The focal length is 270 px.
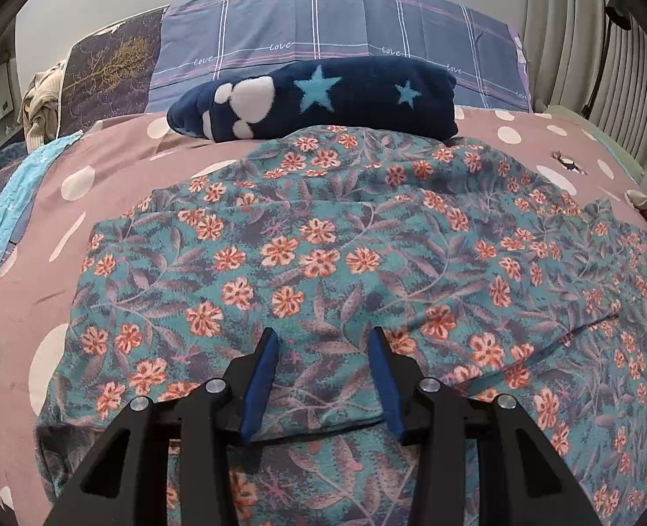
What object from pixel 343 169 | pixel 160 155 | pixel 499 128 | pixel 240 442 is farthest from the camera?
pixel 499 128

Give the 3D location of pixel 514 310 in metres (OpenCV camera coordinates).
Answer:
(0.102, 0.025, 0.115)

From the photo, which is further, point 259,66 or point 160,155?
point 259,66

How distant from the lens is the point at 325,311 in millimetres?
116

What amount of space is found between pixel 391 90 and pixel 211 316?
245 mm

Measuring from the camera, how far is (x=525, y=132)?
50.3cm

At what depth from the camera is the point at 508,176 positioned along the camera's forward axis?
0.667 feet

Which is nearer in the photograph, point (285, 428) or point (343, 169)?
point (285, 428)

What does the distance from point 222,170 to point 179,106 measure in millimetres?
209

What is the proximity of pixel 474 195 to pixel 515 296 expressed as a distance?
4.28 inches

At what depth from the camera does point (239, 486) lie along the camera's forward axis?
63 mm

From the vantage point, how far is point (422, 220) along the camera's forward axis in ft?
0.520

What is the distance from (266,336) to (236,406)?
0.036 m

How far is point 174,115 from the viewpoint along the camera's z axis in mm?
296

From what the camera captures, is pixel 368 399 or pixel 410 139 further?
pixel 410 139

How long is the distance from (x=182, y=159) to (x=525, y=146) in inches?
27.33

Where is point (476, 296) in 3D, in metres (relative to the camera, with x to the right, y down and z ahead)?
(0.079, 0.017, 0.120)

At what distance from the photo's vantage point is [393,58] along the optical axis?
21.1 centimetres

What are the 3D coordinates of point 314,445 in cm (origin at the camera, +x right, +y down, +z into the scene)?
(-0.3, 6.3, 7.6)

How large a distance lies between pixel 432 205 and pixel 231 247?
0.440 feet

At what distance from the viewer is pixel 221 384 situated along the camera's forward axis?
0.077 metres

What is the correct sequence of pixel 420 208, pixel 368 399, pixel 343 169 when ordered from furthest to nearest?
pixel 343 169
pixel 420 208
pixel 368 399

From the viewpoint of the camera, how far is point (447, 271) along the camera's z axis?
13.1 centimetres
